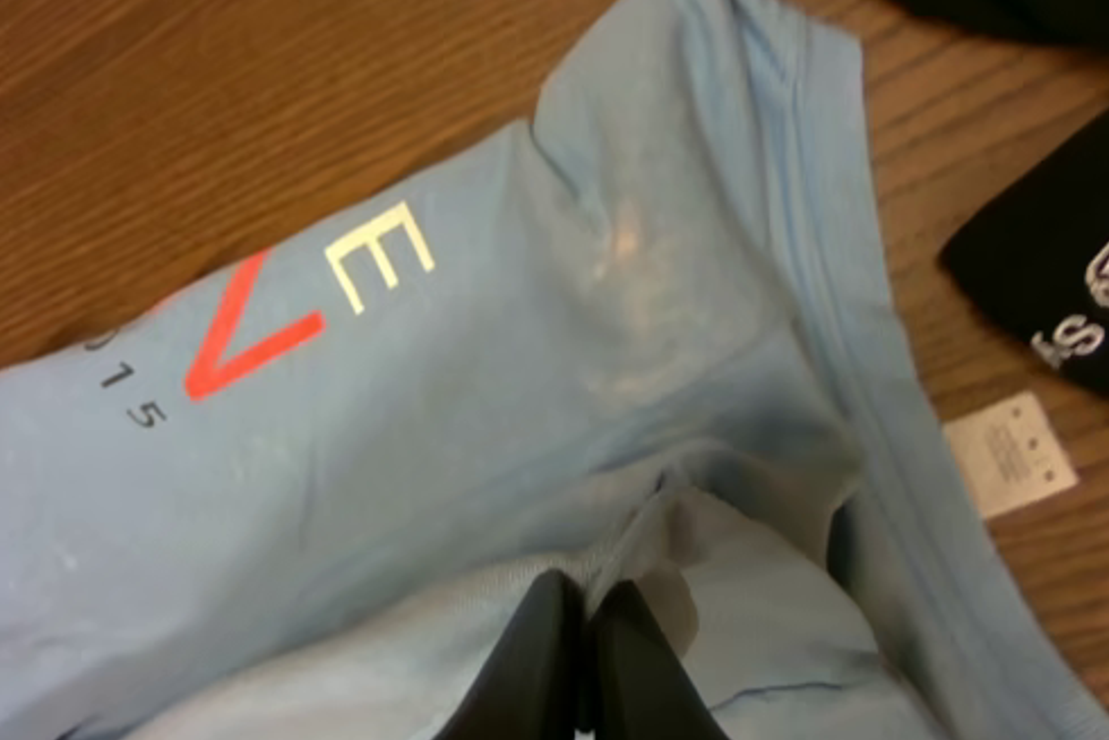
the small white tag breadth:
24 millimetres
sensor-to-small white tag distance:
189 millimetres
